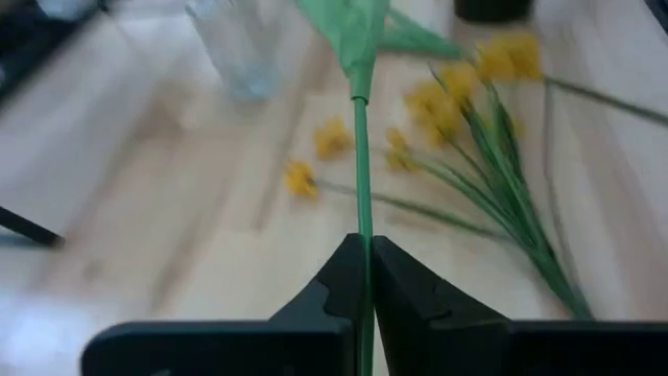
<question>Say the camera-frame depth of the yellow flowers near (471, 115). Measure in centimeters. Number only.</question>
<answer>27.2</answer>
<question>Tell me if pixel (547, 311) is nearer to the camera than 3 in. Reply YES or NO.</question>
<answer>NO</answer>
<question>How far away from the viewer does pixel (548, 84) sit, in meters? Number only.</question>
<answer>0.293</answer>
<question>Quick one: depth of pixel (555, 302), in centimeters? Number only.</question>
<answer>19.1</answer>
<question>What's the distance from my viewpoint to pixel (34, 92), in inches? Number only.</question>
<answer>16.9</answer>
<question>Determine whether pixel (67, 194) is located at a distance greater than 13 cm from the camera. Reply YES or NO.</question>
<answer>YES</answer>
